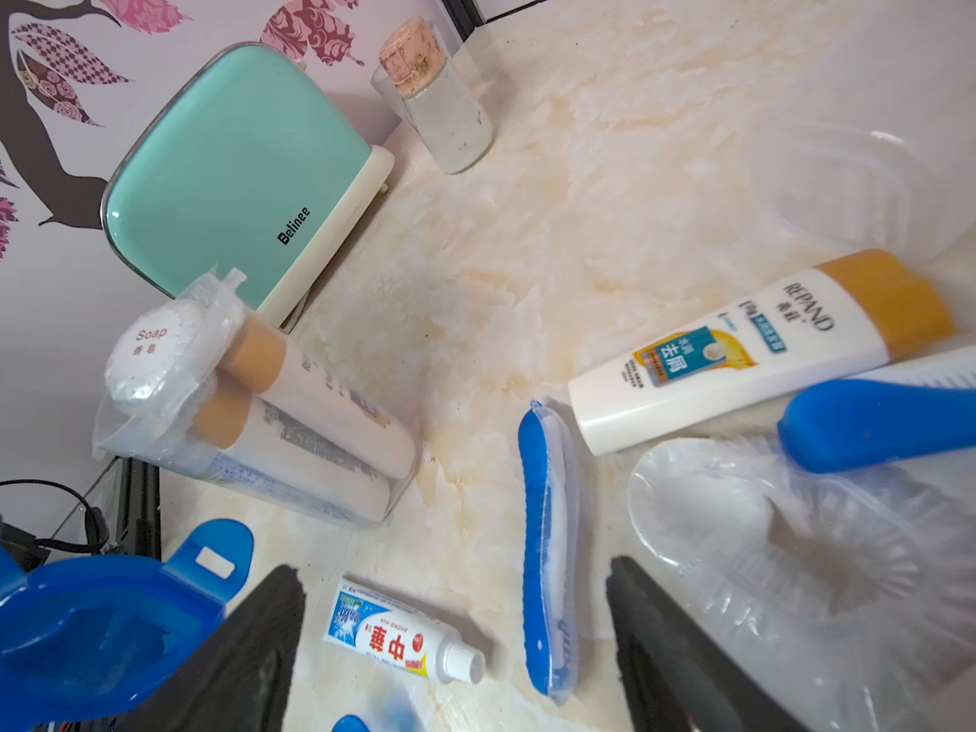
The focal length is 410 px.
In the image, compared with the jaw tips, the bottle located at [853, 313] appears higher.
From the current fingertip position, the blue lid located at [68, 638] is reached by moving 0.136 metres left, 0.060 metres down and 0.023 metres forward.
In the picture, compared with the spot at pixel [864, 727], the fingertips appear higher.
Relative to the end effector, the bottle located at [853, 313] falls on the right.
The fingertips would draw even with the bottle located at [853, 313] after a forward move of 0.068 metres.
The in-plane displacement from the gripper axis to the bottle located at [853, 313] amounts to 0.135 metres right and 0.036 metres up.
